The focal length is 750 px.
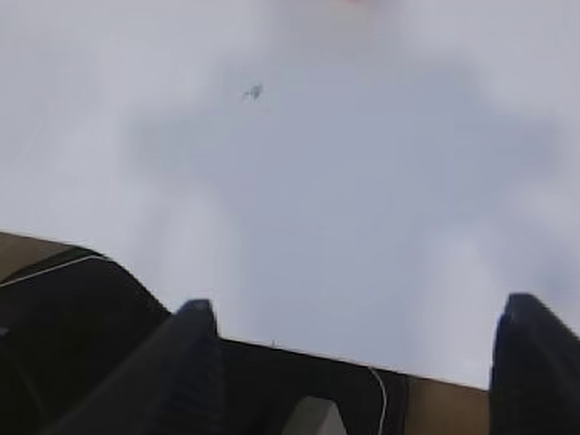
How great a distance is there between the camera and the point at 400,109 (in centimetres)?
29.0

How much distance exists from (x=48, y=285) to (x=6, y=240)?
0.524 feet

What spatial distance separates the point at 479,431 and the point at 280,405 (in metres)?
0.346

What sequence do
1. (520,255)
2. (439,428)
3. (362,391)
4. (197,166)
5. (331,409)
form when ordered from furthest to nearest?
(439,428)
(362,391)
(331,409)
(197,166)
(520,255)

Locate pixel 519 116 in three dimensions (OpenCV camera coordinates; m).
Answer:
(0.088, -0.039, 0.282)

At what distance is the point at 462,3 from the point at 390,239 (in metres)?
0.096

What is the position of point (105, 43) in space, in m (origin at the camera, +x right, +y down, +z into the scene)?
(-0.075, -0.071, 0.311)

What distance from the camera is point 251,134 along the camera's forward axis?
11.85 inches

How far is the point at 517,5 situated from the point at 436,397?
85.7 cm

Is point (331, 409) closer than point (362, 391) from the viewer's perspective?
Yes

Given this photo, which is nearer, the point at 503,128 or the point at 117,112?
the point at 503,128

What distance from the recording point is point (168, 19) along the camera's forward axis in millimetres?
307

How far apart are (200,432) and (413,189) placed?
7.68 inches

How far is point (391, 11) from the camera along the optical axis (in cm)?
29.0

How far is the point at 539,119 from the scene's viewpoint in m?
0.280

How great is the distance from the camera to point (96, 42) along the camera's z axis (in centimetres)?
31.2

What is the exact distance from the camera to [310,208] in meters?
0.297

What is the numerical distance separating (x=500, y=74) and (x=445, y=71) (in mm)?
21

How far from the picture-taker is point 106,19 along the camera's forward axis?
1.021 ft

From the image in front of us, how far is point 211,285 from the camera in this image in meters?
0.305

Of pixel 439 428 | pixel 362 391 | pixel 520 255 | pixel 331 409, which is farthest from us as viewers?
pixel 439 428

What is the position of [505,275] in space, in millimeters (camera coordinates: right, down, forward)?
(82, 22, 283)

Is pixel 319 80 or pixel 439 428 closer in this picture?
pixel 319 80
